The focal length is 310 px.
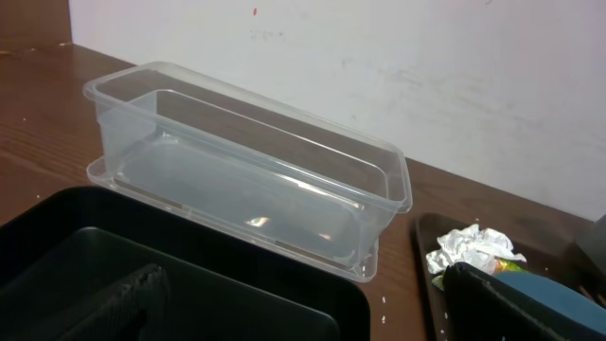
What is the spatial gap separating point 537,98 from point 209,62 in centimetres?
59.8

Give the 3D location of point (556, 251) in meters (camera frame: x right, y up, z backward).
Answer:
(0.403, -0.128, -0.487)

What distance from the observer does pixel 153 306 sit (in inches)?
3.56

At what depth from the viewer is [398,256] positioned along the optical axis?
1.213 ft

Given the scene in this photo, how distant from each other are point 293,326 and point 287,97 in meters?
0.436

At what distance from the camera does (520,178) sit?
612 mm

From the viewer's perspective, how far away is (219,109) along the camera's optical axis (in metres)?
0.401

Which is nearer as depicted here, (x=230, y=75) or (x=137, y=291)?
(x=137, y=291)

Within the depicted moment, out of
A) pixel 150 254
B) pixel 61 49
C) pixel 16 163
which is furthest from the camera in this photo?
pixel 61 49

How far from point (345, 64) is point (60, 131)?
43.9 centimetres

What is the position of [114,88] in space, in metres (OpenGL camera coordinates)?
(-0.198, 0.086, -0.317)

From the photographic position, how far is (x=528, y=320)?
0.201 ft

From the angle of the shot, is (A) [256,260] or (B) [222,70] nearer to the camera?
(A) [256,260]

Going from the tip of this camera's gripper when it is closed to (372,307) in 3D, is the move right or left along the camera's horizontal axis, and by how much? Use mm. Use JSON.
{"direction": "right", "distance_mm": 67}

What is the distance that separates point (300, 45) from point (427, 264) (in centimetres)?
41.1

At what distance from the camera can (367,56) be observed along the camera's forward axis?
53.8cm

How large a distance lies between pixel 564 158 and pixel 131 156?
72.9 centimetres

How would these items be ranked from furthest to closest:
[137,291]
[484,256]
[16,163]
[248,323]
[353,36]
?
[353,36]
[484,256]
[16,163]
[248,323]
[137,291]

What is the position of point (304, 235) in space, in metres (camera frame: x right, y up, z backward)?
(0.000, -0.068, -0.328)

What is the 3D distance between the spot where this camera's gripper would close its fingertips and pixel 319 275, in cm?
17.5

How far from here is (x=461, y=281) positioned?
8.3 centimetres

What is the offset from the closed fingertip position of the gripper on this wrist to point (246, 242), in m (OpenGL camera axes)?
(-0.048, -0.027, -0.166)

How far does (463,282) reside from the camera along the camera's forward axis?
83 mm

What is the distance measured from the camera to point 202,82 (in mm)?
391

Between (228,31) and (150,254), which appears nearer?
(150,254)

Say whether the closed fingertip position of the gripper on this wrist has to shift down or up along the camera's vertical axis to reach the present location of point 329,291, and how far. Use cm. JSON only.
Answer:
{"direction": "down", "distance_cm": 6.9}

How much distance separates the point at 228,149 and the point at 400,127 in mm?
408
